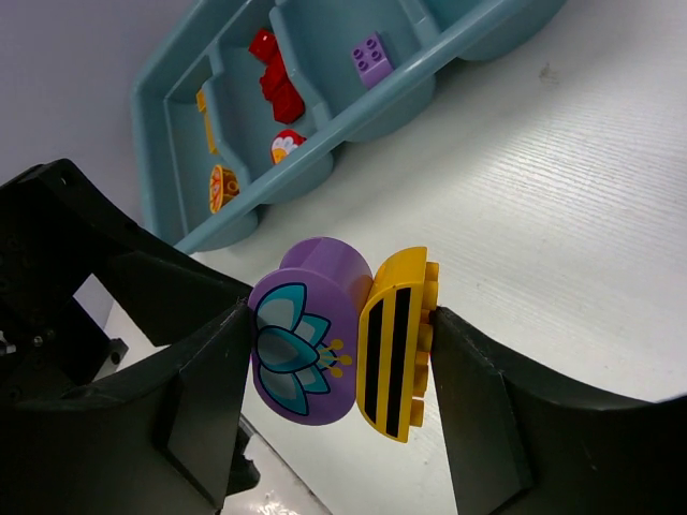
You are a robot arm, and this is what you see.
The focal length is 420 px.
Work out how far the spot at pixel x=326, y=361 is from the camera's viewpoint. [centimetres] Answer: Roughly 14.2 centimetres from the viewpoint.
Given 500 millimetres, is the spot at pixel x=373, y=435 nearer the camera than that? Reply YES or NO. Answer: YES.
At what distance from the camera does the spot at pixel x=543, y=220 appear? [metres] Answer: It's roughly 0.323 metres from the lens.
